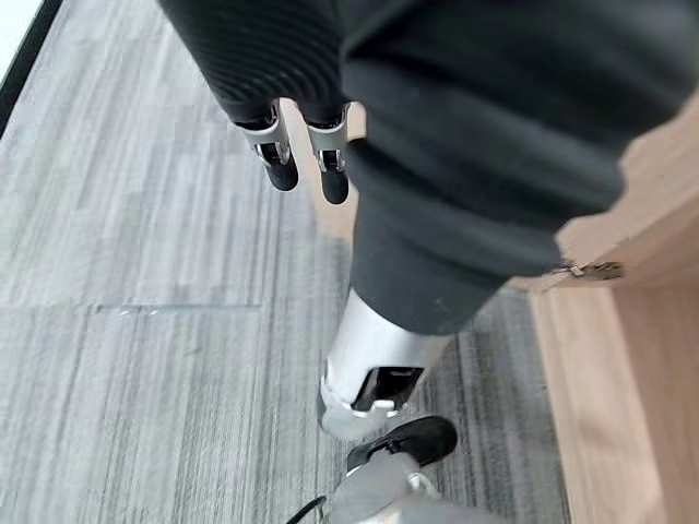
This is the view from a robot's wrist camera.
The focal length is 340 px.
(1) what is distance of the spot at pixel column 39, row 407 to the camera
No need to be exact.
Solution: 61 centimetres
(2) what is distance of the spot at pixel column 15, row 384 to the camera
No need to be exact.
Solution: 63 centimetres
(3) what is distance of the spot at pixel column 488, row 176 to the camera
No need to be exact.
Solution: 5 centimetres
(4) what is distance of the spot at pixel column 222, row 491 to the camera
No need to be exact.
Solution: 56 centimetres
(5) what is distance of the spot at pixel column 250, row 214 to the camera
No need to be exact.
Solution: 74 centimetres
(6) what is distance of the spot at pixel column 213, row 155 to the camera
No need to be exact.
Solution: 79 centimetres
